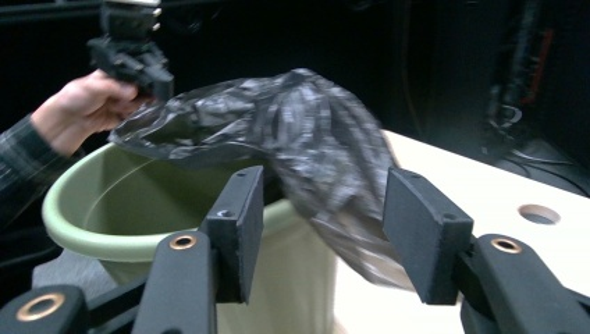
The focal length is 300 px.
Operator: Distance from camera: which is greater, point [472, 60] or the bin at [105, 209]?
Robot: point [472, 60]
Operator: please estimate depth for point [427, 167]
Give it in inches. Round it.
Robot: 22 inches
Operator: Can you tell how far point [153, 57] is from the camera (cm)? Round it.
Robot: 36 centimetres
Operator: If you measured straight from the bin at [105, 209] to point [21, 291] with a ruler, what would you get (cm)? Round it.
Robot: 37 centimetres
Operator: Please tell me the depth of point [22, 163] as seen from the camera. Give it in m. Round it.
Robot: 0.38 metres
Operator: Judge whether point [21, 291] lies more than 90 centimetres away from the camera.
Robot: no
